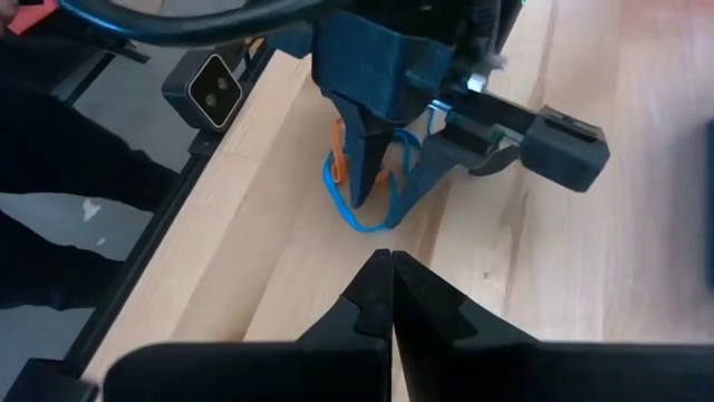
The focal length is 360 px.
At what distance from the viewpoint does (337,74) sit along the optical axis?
140 mm

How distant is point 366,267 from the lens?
93 mm

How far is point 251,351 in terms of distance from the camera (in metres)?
0.035

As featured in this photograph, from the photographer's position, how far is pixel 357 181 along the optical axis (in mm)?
227

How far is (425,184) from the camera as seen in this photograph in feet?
0.665

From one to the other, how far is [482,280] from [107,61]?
2227 millimetres

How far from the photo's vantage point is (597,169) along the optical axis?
0.148 metres

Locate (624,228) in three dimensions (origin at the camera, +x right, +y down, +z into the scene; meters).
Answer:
(0.156, 0.014, 0.210)

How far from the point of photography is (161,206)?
0.272m

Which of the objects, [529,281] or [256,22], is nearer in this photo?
[256,22]

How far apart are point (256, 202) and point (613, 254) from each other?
0.227 meters

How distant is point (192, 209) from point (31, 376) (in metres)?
0.135

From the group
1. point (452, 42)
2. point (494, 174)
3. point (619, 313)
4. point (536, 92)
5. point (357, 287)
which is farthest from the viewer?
point (536, 92)

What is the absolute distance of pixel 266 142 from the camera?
28.4 cm

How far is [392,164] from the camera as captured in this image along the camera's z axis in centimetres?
25.5

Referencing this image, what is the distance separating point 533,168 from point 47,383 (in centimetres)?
29.8

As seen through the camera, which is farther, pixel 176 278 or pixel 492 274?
pixel 176 278

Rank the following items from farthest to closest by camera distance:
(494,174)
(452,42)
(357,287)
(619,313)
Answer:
1. (494,174)
2. (619,313)
3. (452,42)
4. (357,287)

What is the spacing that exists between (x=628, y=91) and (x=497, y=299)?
182mm

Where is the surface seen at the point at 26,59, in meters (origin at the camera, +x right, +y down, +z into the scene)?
(-1.485, -0.646, 1.606)

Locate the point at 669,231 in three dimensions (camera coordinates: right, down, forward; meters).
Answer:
(0.178, 0.016, 0.205)

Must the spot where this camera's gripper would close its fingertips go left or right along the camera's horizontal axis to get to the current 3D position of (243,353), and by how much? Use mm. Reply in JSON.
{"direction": "left", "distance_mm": 22}

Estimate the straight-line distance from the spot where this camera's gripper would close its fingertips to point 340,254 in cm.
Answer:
12.4

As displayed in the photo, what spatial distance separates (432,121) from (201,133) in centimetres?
18.5

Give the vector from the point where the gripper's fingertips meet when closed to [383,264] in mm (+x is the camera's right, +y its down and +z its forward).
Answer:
(-4, -3, -15)

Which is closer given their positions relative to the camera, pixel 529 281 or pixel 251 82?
pixel 529 281

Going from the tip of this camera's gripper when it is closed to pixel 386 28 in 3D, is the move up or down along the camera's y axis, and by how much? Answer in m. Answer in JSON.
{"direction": "up", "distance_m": 0.075}
